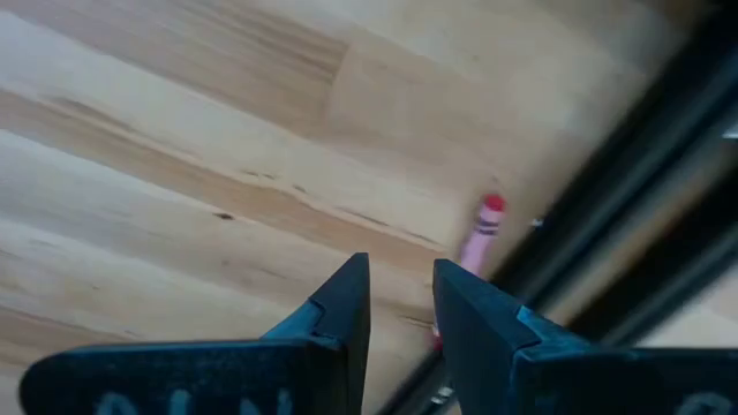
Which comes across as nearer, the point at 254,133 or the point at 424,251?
the point at 254,133

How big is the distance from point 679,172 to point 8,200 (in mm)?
255

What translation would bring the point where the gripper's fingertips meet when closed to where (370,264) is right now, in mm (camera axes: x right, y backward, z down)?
(-13, -63, 8)

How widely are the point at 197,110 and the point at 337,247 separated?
3.06 inches

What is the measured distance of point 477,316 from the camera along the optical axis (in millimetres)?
74

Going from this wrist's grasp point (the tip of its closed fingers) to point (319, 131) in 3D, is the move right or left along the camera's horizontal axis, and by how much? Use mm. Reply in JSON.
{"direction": "left", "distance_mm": 32}

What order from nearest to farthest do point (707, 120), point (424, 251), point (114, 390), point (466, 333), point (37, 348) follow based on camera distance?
point (114, 390) < point (466, 333) < point (707, 120) < point (424, 251) < point (37, 348)

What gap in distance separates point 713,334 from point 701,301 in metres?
0.031

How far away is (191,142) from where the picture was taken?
0.458 feet

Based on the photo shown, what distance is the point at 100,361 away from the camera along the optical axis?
34 millimetres

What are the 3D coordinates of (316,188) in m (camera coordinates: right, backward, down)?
(-0.024, -0.151, -0.008)

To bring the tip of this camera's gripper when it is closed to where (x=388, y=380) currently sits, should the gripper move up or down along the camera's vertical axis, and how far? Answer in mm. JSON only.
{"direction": "down", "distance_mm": 84}

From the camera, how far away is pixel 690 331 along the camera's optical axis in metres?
0.196

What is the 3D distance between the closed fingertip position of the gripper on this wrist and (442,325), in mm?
19

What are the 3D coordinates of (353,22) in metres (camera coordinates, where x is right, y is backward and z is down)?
(-0.008, -0.119, -0.059)

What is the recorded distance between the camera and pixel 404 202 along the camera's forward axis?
0.155 metres

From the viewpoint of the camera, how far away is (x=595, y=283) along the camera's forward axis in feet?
0.575

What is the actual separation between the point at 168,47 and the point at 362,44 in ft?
0.209

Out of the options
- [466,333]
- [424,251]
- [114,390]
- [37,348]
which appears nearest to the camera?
[114,390]

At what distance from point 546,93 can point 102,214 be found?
183mm

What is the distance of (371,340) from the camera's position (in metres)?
0.201

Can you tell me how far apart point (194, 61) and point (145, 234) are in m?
0.082

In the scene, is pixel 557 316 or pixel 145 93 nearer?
pixel 145 93

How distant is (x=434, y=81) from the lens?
12.9 cm

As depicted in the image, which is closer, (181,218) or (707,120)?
(707,120)

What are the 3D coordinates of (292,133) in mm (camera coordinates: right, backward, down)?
(-31, -138, -28)

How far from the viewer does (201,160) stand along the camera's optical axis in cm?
14.4
